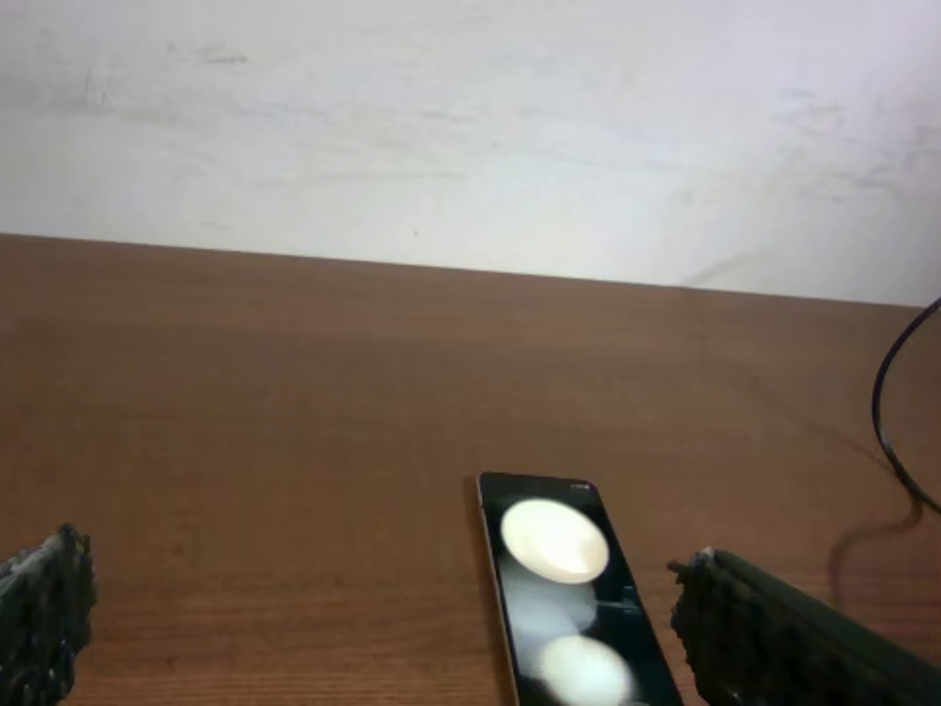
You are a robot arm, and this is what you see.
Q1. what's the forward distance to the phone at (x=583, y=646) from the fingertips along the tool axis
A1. 4.9 inches

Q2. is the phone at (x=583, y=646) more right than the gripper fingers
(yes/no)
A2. Yes

